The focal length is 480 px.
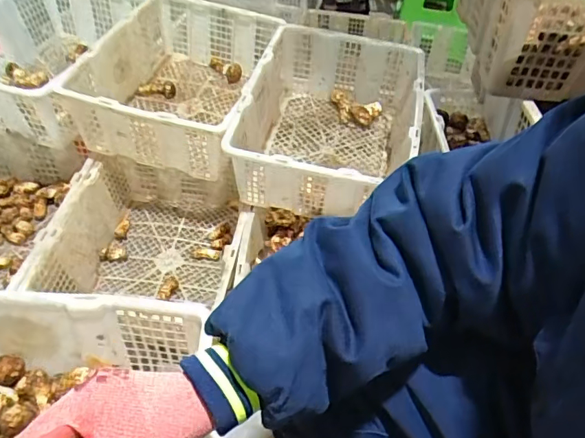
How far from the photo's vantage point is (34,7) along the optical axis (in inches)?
51.61

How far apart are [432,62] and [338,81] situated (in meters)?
0.533

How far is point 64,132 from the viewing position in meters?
1.080

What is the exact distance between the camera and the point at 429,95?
3.286ft

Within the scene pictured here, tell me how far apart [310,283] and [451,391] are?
0.166 metres

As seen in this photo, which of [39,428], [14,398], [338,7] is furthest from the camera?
[338,7]

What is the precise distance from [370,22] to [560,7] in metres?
1.059

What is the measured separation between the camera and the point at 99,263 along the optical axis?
1.048m

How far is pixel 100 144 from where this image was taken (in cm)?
105.1

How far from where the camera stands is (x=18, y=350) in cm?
61.1

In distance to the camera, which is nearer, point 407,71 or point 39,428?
point 39,428

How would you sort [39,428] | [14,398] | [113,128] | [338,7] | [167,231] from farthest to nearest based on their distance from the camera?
[338,7] > [167,231] > [113,128] > [14,398] > [39,428]

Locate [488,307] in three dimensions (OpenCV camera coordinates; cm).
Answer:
(13.8, 6.2, 33.1)

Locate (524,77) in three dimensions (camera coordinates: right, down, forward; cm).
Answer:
(32.6, -19.9, 66.7)

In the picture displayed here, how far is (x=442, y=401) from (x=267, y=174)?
0.590 m

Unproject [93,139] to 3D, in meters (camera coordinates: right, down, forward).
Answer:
(-0.421, -0.170, 1.039)

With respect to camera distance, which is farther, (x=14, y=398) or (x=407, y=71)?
(x=407, y=71)

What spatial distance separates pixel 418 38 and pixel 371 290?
138.3 cm

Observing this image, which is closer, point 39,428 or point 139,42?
point 39,428

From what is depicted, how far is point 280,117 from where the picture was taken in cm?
114.9

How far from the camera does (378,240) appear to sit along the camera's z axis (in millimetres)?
358

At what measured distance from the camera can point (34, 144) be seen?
114.1 centimetres

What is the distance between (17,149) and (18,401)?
75.9 centimetres
